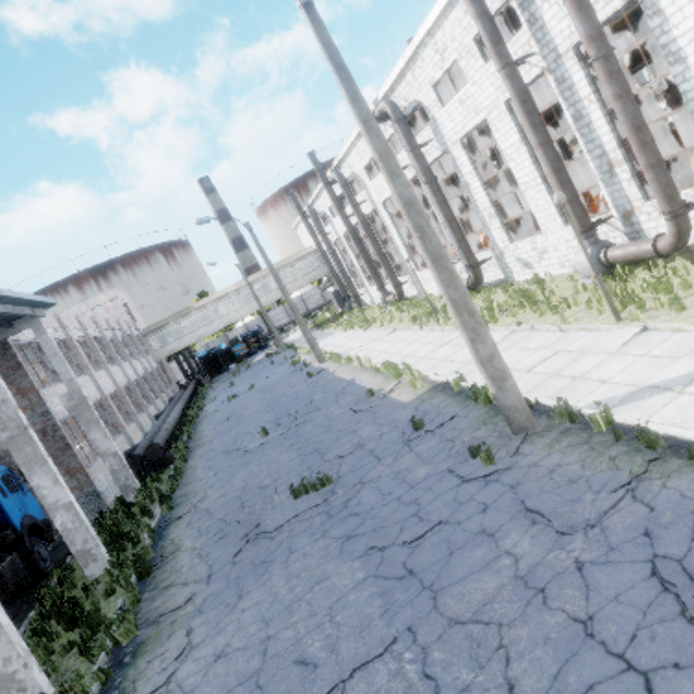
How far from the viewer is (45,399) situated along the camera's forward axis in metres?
24.5

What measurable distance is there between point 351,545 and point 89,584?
879 centimetres

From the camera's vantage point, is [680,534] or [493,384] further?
[493,384]

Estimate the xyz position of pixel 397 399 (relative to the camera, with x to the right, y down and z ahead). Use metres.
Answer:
(1.65, 1.49, 17.94)

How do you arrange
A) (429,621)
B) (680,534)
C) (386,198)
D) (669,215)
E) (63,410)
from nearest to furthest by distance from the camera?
(680,534) < (429,621) < (669,215) < (63,410) < (386,198)

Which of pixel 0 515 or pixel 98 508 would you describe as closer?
pixel 0 515

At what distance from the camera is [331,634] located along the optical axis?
8388 millimetres

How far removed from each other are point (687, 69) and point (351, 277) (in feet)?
145

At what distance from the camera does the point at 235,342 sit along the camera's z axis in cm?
7177

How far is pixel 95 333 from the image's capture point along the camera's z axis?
131 feet

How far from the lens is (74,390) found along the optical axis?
23.8 meters

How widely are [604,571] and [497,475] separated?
11.5 feet

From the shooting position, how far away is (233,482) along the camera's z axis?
1916cm

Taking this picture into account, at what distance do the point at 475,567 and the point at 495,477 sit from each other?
2256mm

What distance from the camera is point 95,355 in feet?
122

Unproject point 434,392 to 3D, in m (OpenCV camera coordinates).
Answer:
(2.56, 1.19, 16.54)

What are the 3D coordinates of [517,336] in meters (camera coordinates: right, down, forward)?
(5.22, -0.36, 17.30)

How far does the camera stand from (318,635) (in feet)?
28.0

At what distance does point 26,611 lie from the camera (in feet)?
58.9

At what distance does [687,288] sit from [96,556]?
54.7ft

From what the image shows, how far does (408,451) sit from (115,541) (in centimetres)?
960

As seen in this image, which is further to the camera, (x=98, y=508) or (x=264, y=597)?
(x=98, y=508)

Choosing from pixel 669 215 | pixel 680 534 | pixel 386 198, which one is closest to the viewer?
pixel 680 534
